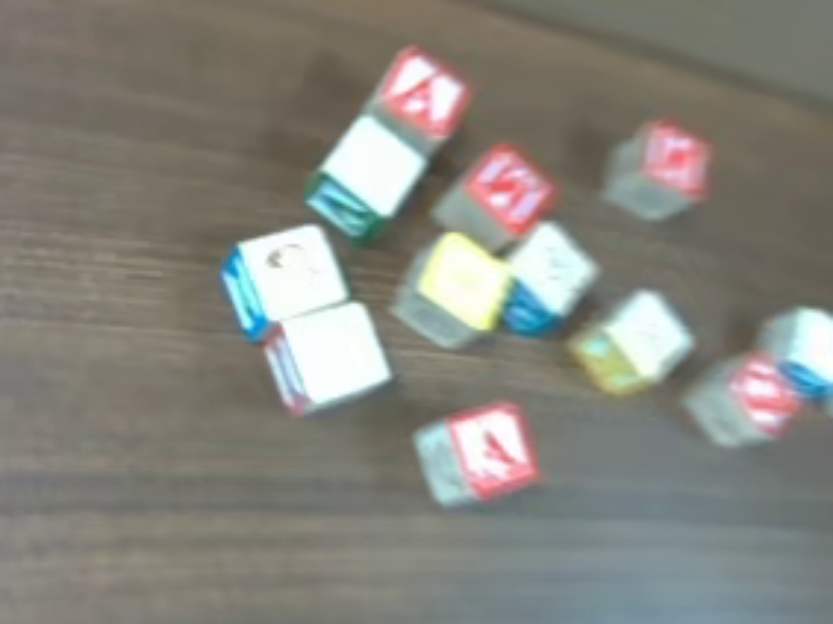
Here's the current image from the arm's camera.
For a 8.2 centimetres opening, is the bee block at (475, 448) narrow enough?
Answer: Yep
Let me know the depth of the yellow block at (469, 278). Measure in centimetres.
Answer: ~36.3 centimetres
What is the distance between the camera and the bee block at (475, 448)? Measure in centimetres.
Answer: ~34.9 centimetres
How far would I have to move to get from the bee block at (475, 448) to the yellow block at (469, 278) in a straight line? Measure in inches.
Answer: ~2.6 inches
